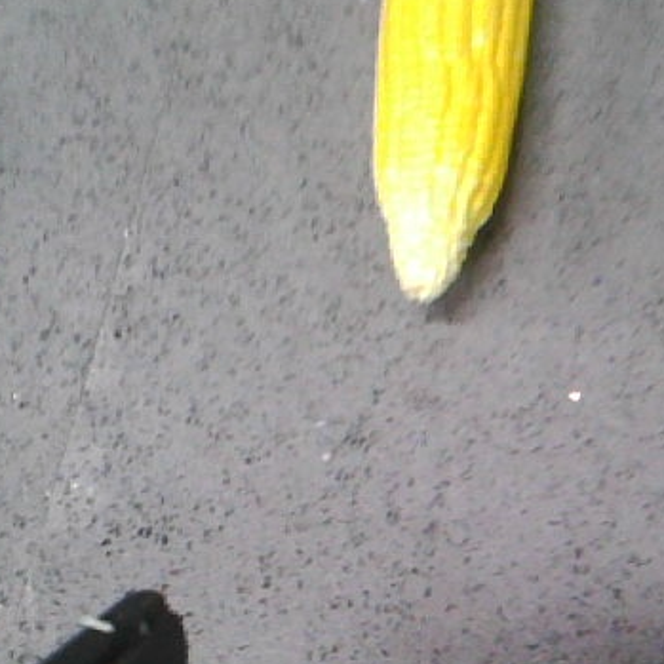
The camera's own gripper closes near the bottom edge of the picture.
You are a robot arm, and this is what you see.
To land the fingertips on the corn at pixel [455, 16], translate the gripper 0 inches to the left, 3 inches up and 9 inches forward.
